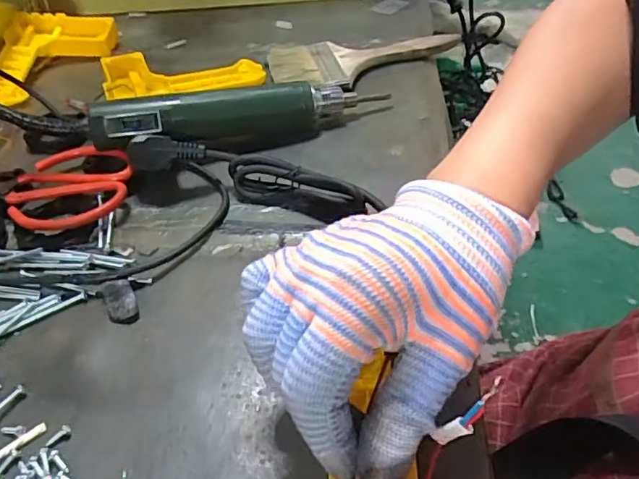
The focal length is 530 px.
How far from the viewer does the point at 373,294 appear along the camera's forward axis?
179 mm

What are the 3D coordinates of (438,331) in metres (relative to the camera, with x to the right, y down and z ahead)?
(0.042, 0.033, 0.192)

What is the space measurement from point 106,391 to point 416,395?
19.0 cm

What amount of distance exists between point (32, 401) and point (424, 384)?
0.227 meters

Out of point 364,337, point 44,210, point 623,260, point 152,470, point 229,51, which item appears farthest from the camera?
point 623,260

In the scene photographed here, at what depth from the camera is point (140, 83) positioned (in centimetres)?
52.8

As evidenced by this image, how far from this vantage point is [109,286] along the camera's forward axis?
13.38 inches

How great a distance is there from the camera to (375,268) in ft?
0.602

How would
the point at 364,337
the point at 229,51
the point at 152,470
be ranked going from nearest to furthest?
the point at 364,337, the point at 152,470, the point at 229,51

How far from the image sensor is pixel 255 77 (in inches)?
20.38

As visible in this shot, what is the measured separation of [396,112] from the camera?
0.475m

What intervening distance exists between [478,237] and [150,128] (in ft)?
0.976

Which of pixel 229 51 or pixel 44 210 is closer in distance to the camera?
pixel 44 210

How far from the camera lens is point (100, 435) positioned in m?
0.278

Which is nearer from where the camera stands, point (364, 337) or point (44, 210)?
point (364, 337)

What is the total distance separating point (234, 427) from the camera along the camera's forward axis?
277 mm

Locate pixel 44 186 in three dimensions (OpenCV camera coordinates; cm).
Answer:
(-22.3, -4.3, 42.3)

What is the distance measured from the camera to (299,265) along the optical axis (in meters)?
0.212

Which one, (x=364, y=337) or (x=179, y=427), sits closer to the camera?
(x=364, y=337)

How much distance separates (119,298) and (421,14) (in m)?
0.500

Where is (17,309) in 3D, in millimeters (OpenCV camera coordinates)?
(-199, 46, 342)

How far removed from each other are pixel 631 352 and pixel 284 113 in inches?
11.83

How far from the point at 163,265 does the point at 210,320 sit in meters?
0.056
